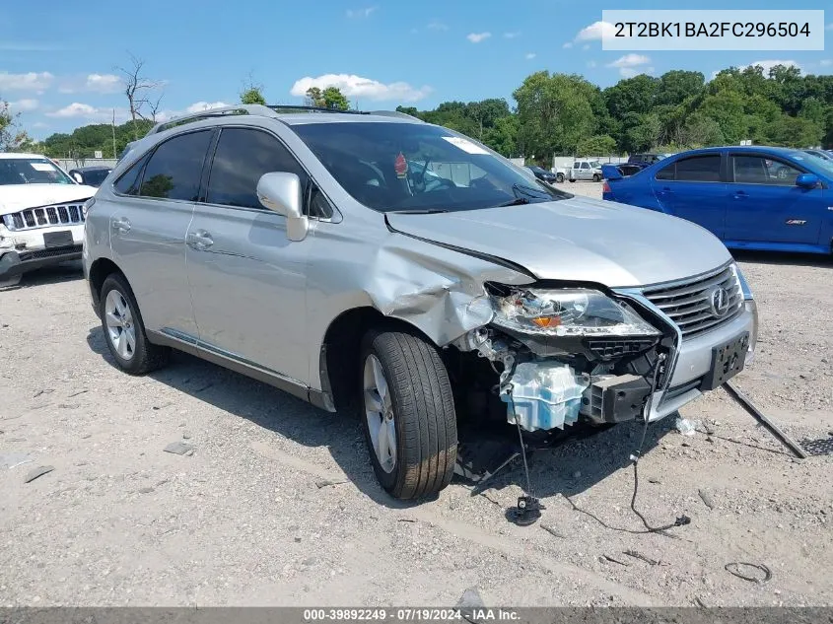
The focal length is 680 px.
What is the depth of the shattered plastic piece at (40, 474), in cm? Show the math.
Edges: (24, 481), (53, 466)
Physical span ≈ 18.9 cm
Span in pixels = √((53 - 24)² + (481 - 466)²) = 33 px
Distance = focal length × physical span / span in pixels = 680 × 18.9 / 33 = 389.5 cm
